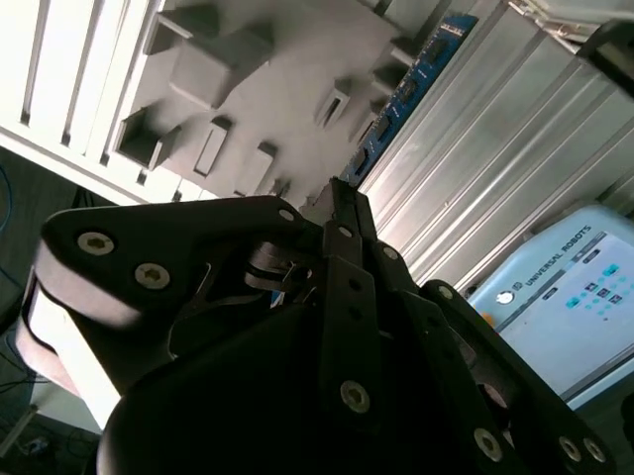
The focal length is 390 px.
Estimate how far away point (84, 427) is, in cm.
198.9
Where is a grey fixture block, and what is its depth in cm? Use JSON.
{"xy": [140, 143], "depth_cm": 35.9}
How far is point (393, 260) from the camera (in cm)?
12.8
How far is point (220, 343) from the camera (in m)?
0.07
